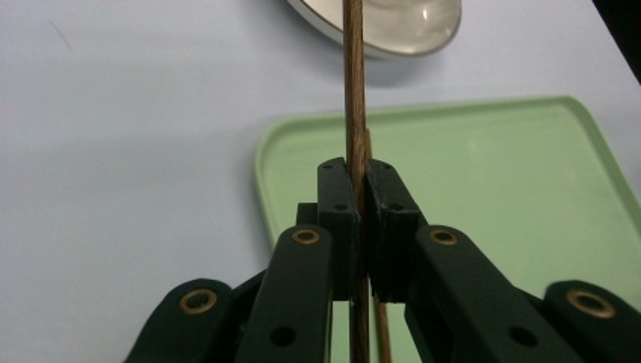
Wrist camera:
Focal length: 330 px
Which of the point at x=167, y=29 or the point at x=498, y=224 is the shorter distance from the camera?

point at x=167, y=29

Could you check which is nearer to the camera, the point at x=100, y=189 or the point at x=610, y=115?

point at x=100, y=189

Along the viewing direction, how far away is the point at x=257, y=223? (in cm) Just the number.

18.1

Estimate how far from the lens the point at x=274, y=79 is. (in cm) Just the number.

21.7

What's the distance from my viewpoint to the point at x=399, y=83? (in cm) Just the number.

26.5

